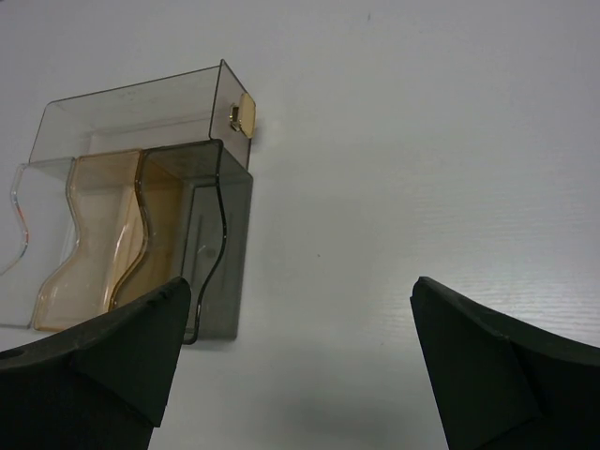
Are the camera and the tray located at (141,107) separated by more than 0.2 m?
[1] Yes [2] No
1
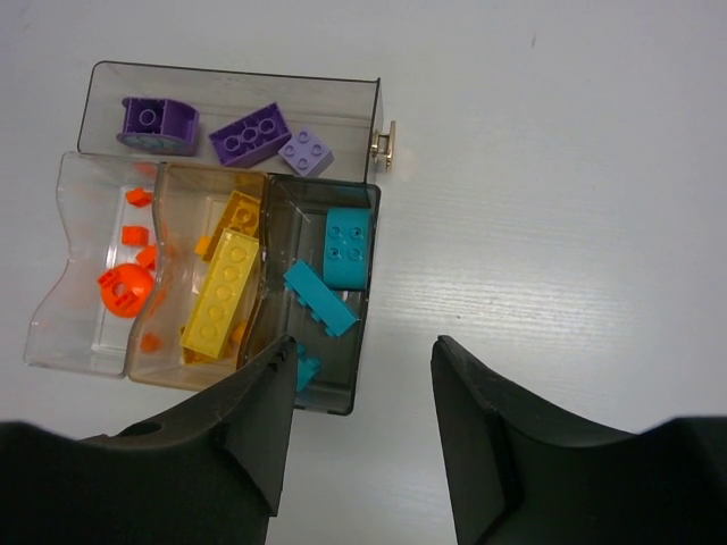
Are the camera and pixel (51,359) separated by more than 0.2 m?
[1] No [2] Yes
2
